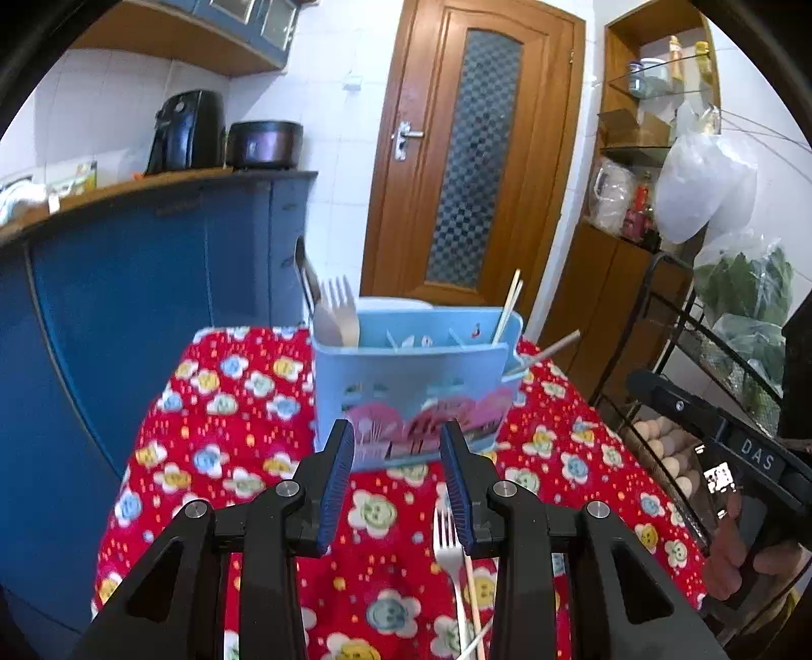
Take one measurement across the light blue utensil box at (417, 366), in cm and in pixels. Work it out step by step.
True span ≈ 14.0 cm
Opposite edges: (415, 309), (423, 462)
Apparent span = √((423 − 415)² + (462 − 309)²) = 153 px
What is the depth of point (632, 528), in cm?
21.5
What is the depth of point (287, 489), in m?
0.078
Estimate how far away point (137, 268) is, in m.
0.416
